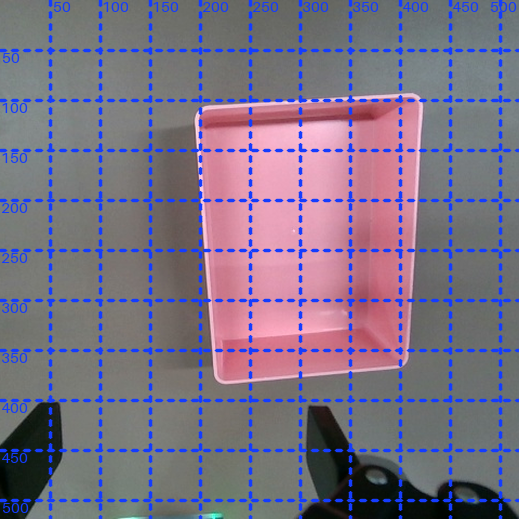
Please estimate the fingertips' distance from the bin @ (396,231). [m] About 0.42 metres.
